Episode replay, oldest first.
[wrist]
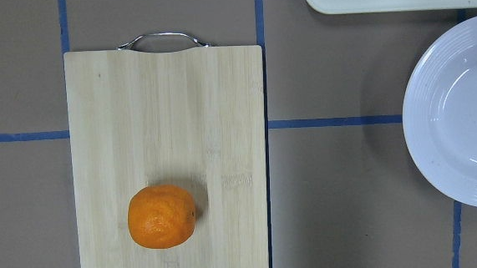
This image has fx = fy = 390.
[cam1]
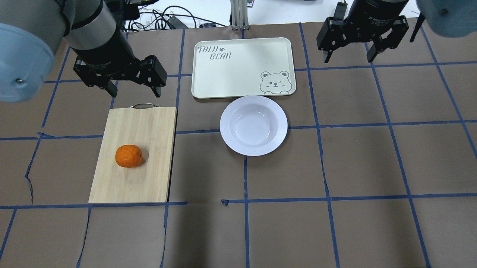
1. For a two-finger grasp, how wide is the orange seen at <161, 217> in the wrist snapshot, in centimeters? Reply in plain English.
It's about 7.5 centimetres across.
